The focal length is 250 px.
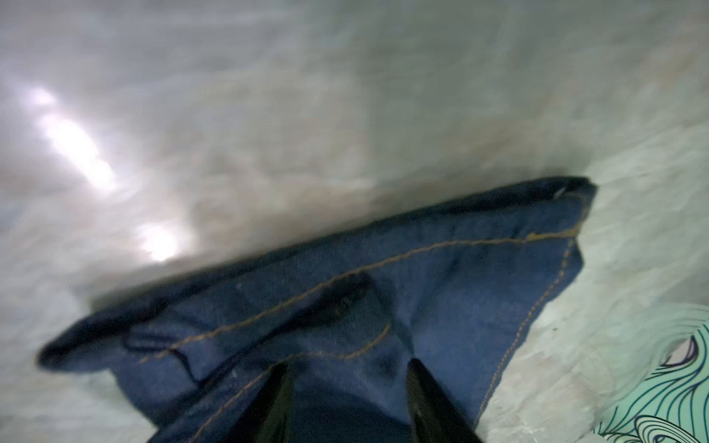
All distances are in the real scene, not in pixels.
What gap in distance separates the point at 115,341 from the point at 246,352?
0.032m

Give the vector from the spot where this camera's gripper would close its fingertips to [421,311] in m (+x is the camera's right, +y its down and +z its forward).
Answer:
(0.027, -0.020, 0.001)

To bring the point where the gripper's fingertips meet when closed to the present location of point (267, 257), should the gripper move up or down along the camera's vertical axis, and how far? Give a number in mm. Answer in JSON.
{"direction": "up", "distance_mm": 42}

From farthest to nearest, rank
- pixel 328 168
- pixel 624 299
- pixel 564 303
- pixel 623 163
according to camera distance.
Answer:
pixel 624 299 > pixel 564 303 > pixel 623 163 > pixel 328 168

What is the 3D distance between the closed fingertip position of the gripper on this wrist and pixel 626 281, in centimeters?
18.2

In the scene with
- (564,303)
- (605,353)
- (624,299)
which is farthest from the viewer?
(605,353)

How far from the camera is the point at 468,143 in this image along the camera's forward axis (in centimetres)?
7.0

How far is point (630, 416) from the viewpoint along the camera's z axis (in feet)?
1.442

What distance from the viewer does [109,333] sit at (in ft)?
0.212

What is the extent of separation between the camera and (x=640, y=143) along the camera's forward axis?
0.092m

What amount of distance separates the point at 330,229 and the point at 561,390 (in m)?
0.312

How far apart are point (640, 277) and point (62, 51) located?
26.4 cm

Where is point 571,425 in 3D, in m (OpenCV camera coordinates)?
(0.329, 0.277, 0.366)

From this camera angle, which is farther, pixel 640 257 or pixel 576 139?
pixel 640 257

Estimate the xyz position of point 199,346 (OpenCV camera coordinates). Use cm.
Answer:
(-4.3, 3.2, 7.0)

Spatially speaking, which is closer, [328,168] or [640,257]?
[328,168]

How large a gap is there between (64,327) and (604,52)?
0.157 meters

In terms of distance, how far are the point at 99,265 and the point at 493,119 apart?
104mm

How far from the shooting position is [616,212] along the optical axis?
11.1 cm

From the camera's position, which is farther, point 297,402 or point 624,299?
point 624,299

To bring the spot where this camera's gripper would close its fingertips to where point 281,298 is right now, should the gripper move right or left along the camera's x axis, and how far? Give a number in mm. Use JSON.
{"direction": "left", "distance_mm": 20}

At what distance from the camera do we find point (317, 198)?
0.065 metres

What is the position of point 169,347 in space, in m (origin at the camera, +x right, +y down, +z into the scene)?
(-0.049, 0.031, 0.067)

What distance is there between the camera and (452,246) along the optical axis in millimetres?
84

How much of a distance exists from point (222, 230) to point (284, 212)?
0.051 ft

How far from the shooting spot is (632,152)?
9.3 centimetres

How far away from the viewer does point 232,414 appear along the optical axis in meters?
0.080
